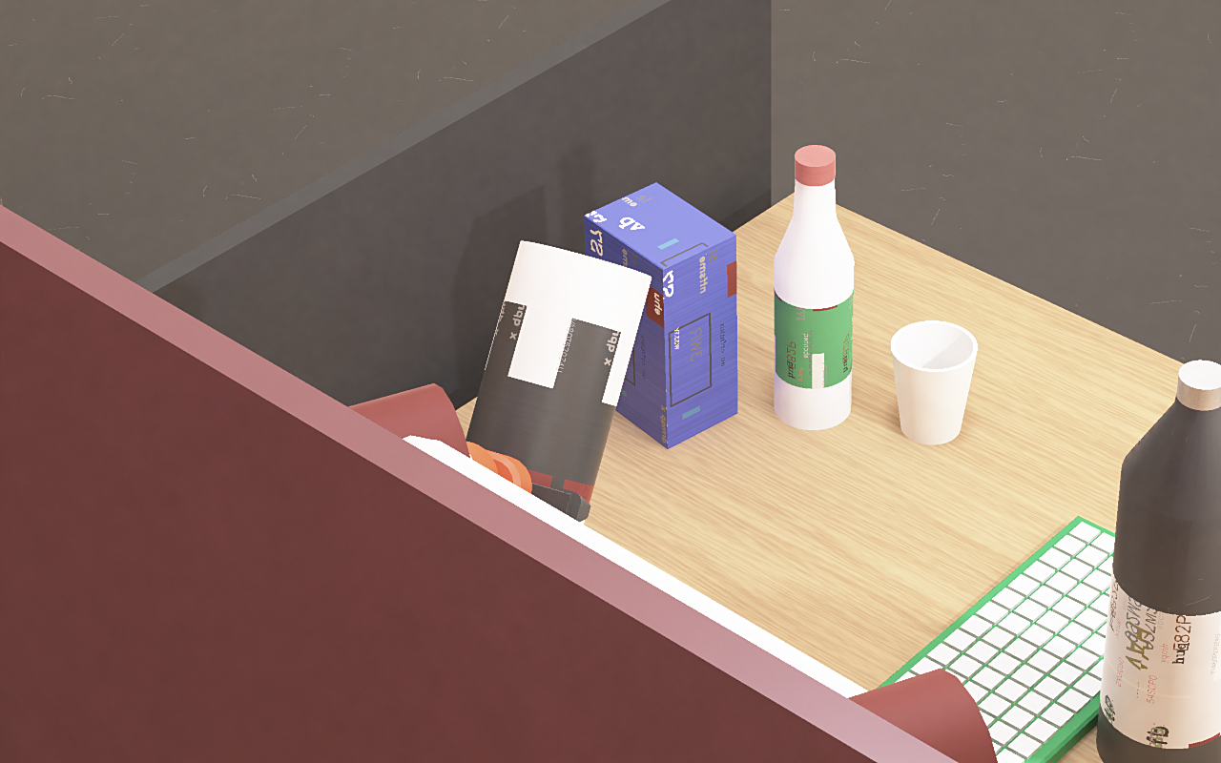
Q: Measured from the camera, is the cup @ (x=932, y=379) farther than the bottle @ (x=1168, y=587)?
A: Yes
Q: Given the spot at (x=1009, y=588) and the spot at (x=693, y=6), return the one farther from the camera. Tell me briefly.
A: The spot at (x=693, y=6).
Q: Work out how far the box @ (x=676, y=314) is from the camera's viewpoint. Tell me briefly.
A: Its depth is about 2.14 meters.
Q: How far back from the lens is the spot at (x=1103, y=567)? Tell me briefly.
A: The camera is 2.06 meters from the spot at (x=1103, y=567).
